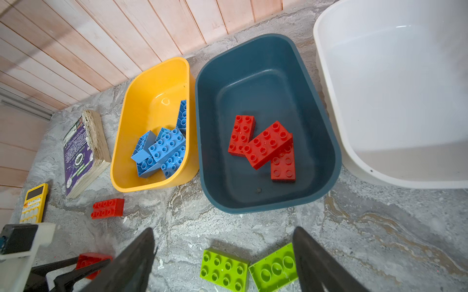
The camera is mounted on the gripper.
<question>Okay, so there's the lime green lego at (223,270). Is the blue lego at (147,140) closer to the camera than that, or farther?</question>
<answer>Farther.</answer>
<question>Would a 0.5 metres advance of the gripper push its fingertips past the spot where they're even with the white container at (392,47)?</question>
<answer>Yes.</answer>
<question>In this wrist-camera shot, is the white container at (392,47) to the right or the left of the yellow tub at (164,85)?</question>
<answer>Right.</answer>
